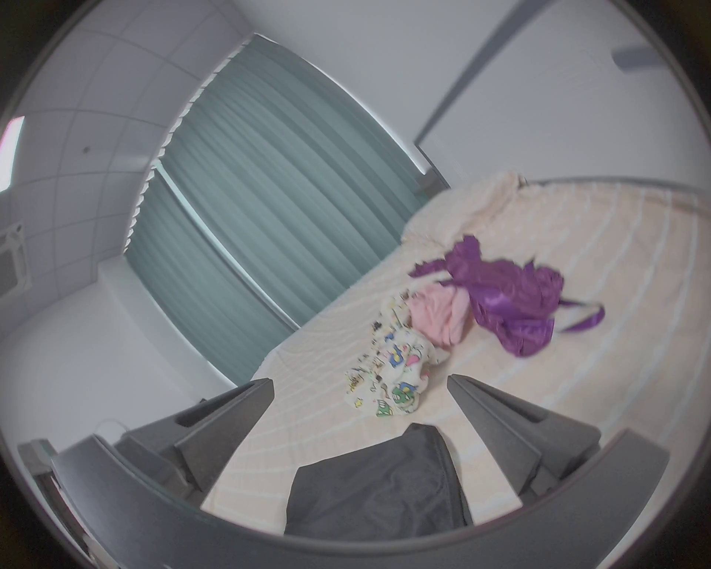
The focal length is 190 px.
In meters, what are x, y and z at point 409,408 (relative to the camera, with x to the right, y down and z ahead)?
(0.095, 0.217, 0.297)

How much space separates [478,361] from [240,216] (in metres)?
1.930

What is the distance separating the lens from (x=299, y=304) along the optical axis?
1818 millimetres

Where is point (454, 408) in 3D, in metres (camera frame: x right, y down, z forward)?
(0.159, 0.197, 0.253)

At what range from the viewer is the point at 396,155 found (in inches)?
52.97

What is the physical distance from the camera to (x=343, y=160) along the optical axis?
4.490 feet

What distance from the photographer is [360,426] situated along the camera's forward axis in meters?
0.351

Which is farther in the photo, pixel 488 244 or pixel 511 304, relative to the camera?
pixel 488 244

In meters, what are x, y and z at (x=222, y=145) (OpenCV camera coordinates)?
(-1.231, -1.283, 1.303)

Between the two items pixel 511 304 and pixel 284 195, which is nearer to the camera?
pixel 511 304

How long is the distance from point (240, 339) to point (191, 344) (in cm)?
94.4

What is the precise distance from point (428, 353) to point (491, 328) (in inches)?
4.67

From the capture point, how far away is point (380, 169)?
1.390 m

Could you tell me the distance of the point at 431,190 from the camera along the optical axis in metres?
1.265

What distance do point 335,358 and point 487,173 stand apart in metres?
0.990

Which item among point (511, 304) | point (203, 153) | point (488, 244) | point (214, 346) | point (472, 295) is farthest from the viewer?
point (214, 346)

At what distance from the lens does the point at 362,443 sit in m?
0.310

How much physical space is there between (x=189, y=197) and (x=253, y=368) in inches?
83.44

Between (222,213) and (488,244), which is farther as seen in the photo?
(222,213)

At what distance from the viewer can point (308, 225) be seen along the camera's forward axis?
155.6 centimetres

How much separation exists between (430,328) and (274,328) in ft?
6.235

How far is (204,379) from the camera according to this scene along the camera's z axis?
1966 millimetres

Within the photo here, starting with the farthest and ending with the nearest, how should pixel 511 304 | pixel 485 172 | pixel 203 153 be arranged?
1. pixel 203 153
2. pixel 485 172
3. pixel 511 304
